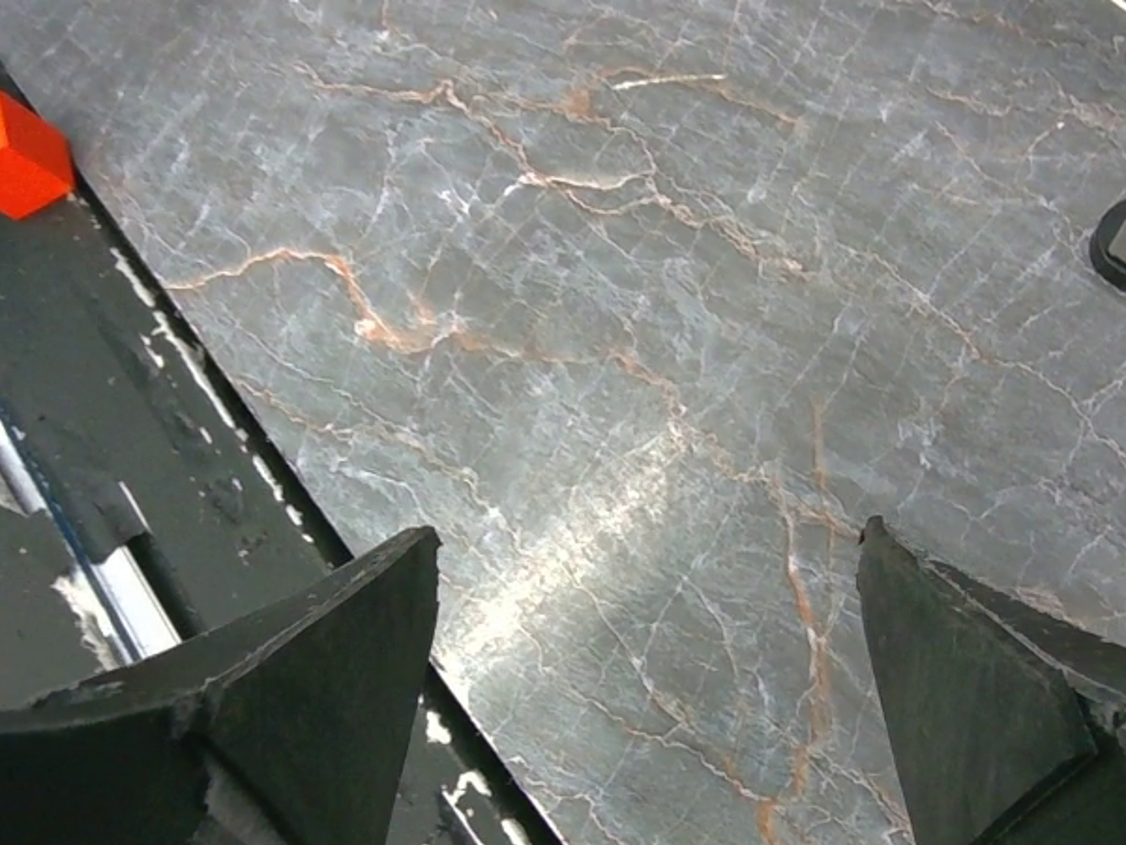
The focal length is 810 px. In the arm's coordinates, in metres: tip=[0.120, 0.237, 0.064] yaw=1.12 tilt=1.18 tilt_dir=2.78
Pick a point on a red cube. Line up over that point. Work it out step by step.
Red cube: pixel (2, 154)
Where the gripper would land: (695, 580)
Offset right in the picture ~ -0.219 m
Offset up in the picture ~ 0.137 m
Picture right, in the arm's axes = (cos(yaw), sin(yaw)) = (cos(1.12), sin(1.12)) = (0.436, 0.900)
Picture up, in the arm's axes = (-sin(yaw), cos(yaw)) = (-0.900, 0.436)
Move = offset right * picture right + offset up * picture up = -0.219 * (0.436, 0.900) + 0.137 * (-0.900, 0.436) = (-0.219, -0.137) m
Goal = tip + move = (0.120, 0.237) + (-0.219, -0.137) = (-0.099, 0.100) m
Distance to move = sqrt((-0.219)**2 + (-0.137)**2) = 0.258 m
Lined up to begin with (within 0.02 m)? 0.258 >= 0.02, so no
